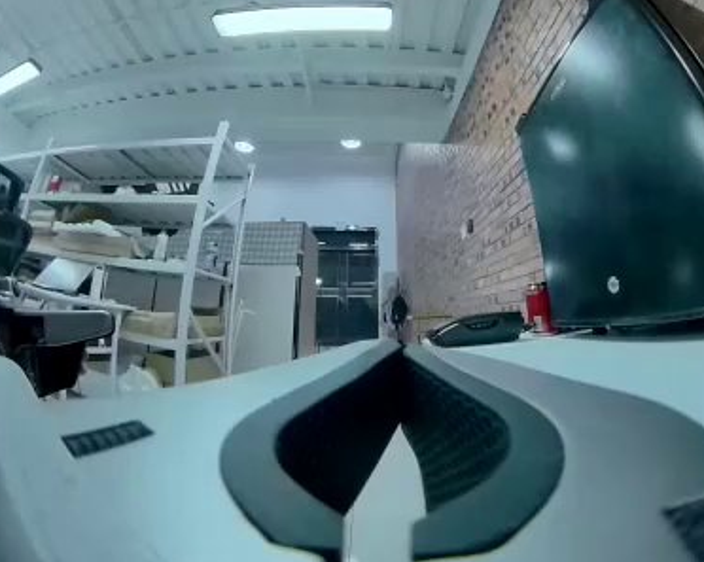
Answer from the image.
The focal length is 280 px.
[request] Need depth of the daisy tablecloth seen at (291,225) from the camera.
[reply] I'd need a view that shows the daisy tablecloth, and this one doesn't.
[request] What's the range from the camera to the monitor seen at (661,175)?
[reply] I'd estimate 0.19 meters.
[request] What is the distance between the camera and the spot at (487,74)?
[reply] About 1.32 meters.
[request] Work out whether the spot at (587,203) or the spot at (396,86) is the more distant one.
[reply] The spot at (396,86) is further.
